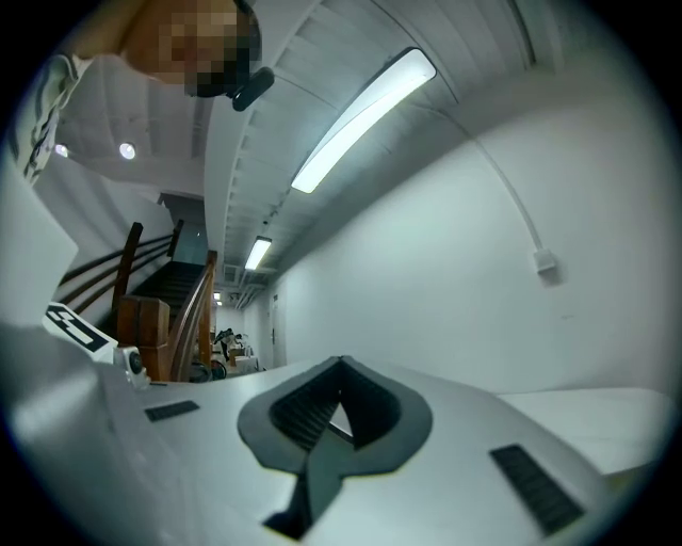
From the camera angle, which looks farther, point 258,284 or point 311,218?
point 258,284

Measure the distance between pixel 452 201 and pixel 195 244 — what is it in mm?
6181

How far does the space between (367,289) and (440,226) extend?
0.70m

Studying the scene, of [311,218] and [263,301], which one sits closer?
[311,218]

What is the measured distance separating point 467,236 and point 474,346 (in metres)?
0.58

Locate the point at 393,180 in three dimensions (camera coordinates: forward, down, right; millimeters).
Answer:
(1169, -759, 419)

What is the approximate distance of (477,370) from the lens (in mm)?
589

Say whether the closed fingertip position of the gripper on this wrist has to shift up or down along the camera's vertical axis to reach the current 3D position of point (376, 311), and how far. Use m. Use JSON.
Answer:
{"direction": "down", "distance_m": 0.231}

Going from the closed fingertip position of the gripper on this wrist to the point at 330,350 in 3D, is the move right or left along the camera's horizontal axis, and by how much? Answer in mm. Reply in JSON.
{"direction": "left", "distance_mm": 108}

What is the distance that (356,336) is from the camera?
1.29m

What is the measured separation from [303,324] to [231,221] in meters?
1.75

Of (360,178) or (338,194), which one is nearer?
(360,178)

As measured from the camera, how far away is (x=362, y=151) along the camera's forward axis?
1.23 metres

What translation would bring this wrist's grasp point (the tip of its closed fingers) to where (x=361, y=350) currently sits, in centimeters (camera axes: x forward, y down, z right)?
(111.8, 56.5, 16.5)

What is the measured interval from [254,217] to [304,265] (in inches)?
37.53

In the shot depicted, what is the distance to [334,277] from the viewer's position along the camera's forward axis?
1650 millimetres

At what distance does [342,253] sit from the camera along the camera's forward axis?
1.58 m

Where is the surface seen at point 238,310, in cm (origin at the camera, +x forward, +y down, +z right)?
(535.6, 138.8, -391.1)

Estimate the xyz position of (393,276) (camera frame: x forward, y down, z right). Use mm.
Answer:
(1090, 20, 359)

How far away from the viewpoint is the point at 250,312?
202.19 inches

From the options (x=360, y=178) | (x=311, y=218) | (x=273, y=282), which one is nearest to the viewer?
(x=360, y=178)

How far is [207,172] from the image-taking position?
934mm

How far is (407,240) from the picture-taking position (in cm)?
103.5

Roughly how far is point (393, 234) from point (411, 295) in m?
0.47

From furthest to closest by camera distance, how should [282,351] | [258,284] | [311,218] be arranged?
[258,284] → [282,351] → [311,218]

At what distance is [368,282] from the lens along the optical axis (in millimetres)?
1271

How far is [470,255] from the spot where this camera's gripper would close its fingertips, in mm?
926
